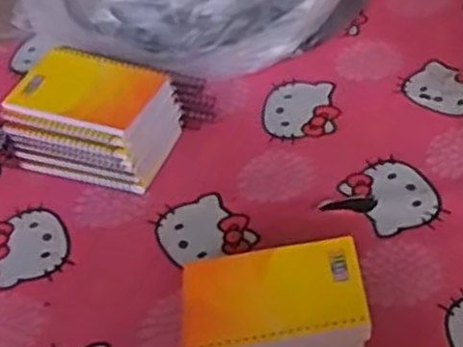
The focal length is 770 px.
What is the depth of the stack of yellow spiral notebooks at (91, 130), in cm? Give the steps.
Opposite edges: (3, 99), (179, 139)
Real size: about 16.3 cm
Size in pixels = sqrt((179 - 3)^2 + (139 - 99)^2) = 180 px
Depth = focal length * real size / size in pixels = 770 * 16.3 / 180 = 69.7 cm
